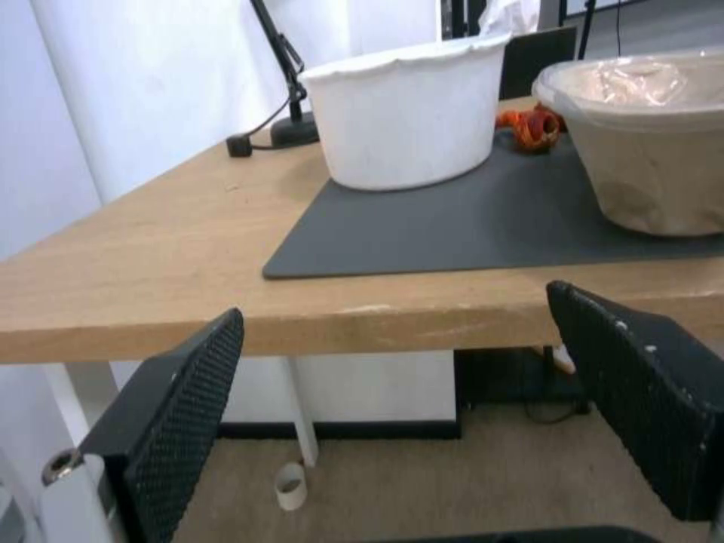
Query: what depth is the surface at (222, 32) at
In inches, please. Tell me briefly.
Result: From where the picture was taken, the surface at (222, 32) is about 30.5 inches away.
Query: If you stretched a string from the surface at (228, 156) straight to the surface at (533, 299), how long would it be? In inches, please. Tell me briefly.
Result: As the crow flies, the surface at (228, 156) to the surface at (533, 299) is 22.9 inches.
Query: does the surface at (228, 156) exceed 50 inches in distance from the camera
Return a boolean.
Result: false
